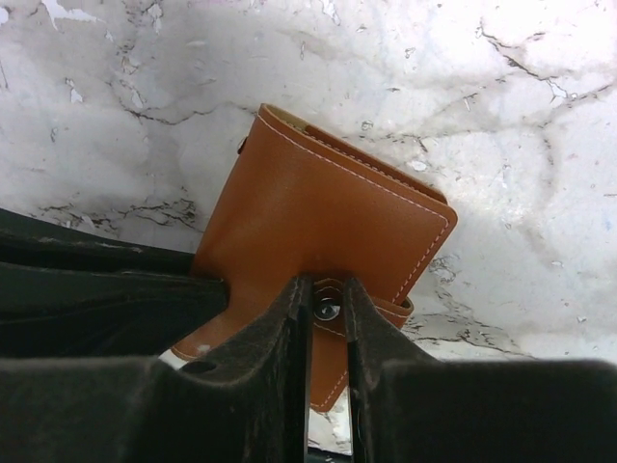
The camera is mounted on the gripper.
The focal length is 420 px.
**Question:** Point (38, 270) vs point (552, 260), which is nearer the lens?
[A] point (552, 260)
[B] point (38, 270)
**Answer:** B

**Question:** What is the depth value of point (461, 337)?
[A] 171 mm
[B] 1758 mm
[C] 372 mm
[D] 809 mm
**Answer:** A

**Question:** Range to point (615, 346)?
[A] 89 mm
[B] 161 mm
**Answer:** B

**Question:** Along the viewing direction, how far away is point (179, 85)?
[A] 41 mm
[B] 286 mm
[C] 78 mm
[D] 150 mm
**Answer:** D

